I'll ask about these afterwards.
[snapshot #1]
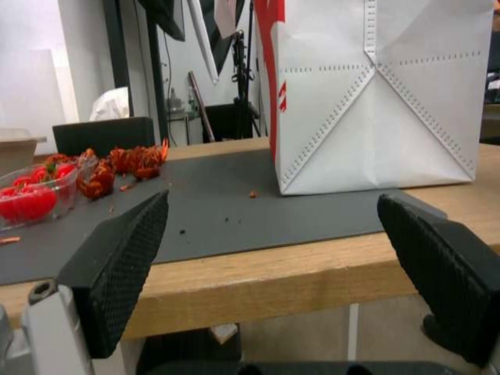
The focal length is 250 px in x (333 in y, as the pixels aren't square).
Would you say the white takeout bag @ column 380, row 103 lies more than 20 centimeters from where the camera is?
Yes
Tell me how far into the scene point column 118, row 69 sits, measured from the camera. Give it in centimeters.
Roughly 85.9 centimeters
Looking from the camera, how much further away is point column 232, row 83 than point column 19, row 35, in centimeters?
Roughly 214.7 centimeters
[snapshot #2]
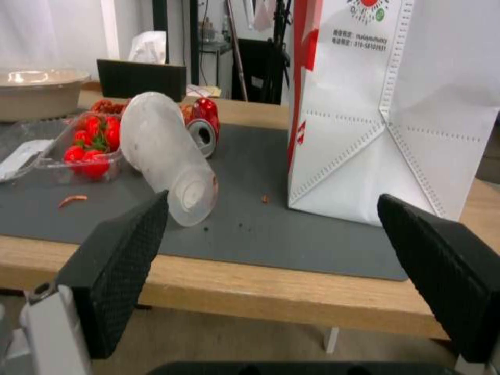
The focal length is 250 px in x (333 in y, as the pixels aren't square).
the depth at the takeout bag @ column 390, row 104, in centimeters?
Roughly 27.4 centimeters
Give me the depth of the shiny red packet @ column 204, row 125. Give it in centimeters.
Roughly 42.0 centimeters
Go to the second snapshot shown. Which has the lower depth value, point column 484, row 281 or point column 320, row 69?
Point column 484, row 281
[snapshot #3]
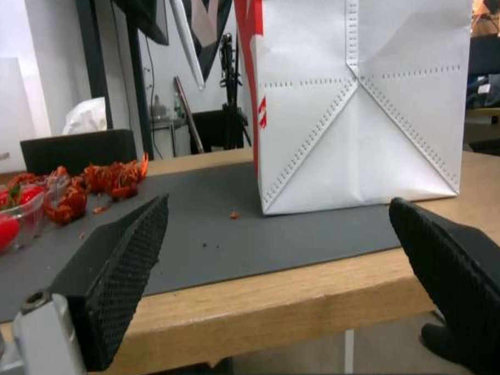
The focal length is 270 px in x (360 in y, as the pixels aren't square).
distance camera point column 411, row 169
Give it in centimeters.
Roughly 26.1 centimeters
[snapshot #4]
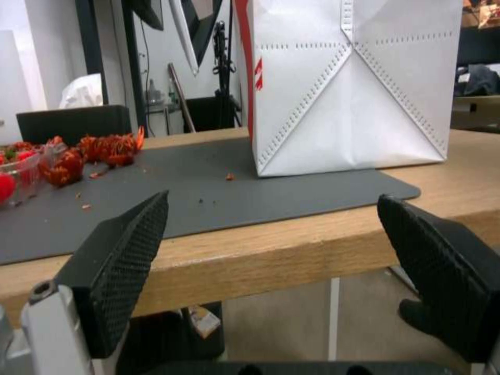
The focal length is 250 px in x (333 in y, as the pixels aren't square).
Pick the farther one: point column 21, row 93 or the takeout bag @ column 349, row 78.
Point column 21, row 93
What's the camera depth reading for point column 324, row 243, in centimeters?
Roughly 15.3 centimeters
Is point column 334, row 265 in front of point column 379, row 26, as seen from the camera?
Yes
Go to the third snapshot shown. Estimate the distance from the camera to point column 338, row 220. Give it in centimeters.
Roughly 24.7 centimeters
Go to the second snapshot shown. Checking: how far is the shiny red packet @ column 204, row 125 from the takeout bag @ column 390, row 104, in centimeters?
Roughly 27.2 centimeters
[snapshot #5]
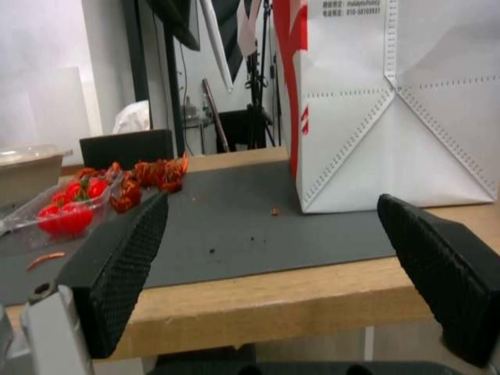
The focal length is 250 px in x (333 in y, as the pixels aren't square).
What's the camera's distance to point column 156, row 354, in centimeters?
Roughly 17.1 centimeters
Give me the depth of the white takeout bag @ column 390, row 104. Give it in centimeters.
Roughly 25.9 centimeters
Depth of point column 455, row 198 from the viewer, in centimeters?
Roughly 26.2 centimeters
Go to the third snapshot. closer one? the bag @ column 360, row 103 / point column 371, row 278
Point column 371, row 278
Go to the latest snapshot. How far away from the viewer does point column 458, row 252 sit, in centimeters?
Roughly 7.8 centimeters
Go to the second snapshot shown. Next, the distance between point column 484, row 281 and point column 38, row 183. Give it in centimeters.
Roughly 43.4 centimeters
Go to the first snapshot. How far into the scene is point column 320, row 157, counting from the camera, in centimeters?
Roughly 26.3 centimeters
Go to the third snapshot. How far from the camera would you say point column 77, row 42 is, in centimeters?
Roughly 89.4 centimeters
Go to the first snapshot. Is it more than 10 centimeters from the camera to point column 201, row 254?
Yes
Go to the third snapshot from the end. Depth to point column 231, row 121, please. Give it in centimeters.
Roughly 226.1 centimeters
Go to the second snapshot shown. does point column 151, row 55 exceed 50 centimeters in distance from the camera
Yes
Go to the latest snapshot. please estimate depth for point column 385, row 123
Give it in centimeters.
Roughly 26.1 centimeters
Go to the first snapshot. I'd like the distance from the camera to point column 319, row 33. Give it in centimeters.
Roughly 24.2 centimeters
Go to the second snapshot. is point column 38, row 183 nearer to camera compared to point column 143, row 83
Yes
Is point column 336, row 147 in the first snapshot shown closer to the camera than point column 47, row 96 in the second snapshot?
Yes
